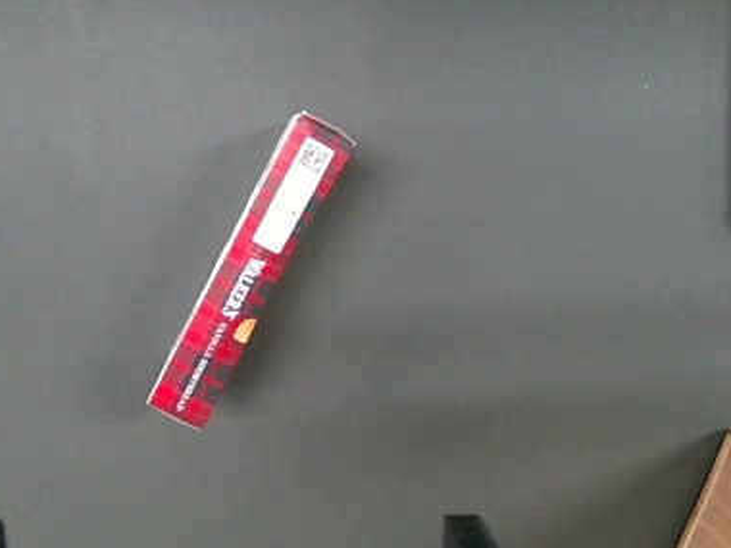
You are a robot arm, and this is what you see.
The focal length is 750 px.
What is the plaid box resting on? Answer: A plain grey surface
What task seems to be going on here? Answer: The gripper may be about to pick up the shortbread box, though it isn't holding it yet.
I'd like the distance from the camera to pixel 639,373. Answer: 61 cm
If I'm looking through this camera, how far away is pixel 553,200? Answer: 58 cm
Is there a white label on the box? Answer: Yes, there is a white label with a square printed code on the box.
